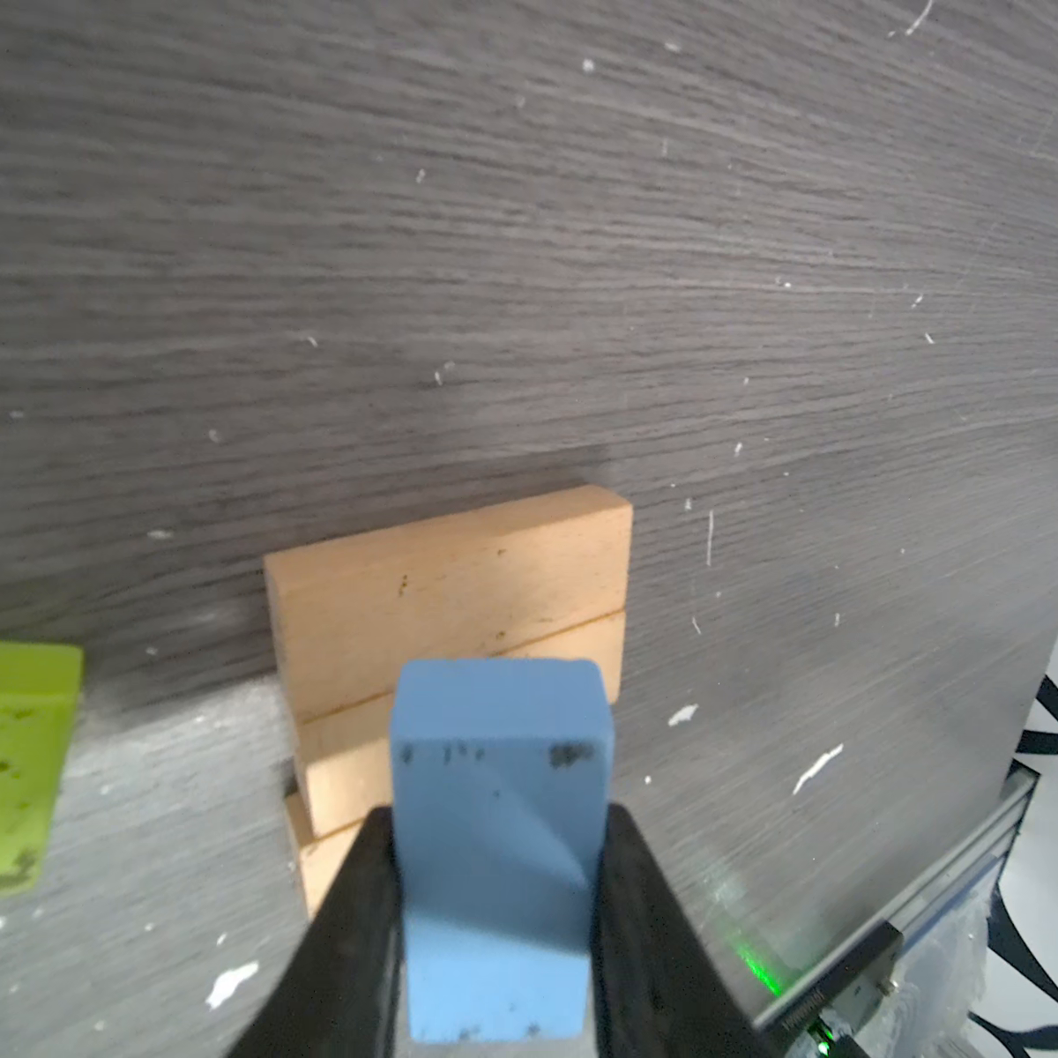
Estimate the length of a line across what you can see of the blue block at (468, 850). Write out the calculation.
Real size ≈ 2.8 cm
Edge pixels: (395, 852), (601, 847)
Size in the image = √((601 - 395)² + (852 - 847)²) = 206 px
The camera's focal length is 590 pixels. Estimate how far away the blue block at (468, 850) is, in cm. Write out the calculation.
Depth = focal length × real size / size in the image = 590 × 2.8 / 206 = 8.0 cm
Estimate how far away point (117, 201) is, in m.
0.081
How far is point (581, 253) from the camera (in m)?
0.121
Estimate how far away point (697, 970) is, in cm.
6.2
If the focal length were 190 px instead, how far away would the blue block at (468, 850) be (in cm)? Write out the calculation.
Depth = focal length × real size / size in the image = 190 × 2.8 / 206 = 2.6 cm
